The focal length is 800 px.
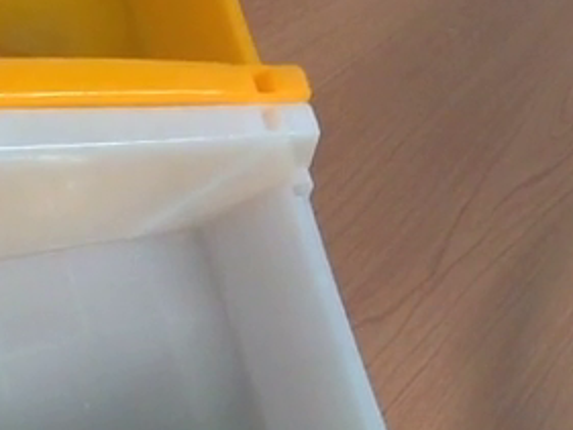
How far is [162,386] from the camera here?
0.833 feet

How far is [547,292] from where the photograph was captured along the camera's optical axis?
0.436m

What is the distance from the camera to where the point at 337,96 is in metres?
0.375

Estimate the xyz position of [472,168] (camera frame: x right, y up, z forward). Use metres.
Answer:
(0.092, 0.022, 0.429)

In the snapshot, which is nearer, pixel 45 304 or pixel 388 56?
pixel 45 304

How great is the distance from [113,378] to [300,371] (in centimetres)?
6.3

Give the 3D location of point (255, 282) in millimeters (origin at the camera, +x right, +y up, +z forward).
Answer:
(-11, -23, 275)

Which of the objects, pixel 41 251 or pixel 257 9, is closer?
pixel 41 251

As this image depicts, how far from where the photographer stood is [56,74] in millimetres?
170

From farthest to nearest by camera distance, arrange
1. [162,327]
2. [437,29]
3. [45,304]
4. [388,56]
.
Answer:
[437,29]
[388,56]
[162,327]
[45,304]

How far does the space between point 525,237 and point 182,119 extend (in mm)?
290

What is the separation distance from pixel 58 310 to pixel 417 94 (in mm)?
241

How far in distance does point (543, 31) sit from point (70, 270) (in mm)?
389

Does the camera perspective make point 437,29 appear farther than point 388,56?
Yes

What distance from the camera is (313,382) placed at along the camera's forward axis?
261 millimetres

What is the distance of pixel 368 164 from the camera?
37.2cm

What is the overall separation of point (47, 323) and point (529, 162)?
1.043ft

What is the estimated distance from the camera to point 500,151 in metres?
0.453

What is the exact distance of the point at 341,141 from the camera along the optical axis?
0.365 m

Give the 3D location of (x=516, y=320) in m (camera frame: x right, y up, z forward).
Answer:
(0.111, -0.053, 0.408)

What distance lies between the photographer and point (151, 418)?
0.809 feet

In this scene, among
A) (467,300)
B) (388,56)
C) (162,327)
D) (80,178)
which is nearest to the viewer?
(80,178)

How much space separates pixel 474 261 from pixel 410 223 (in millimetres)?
45
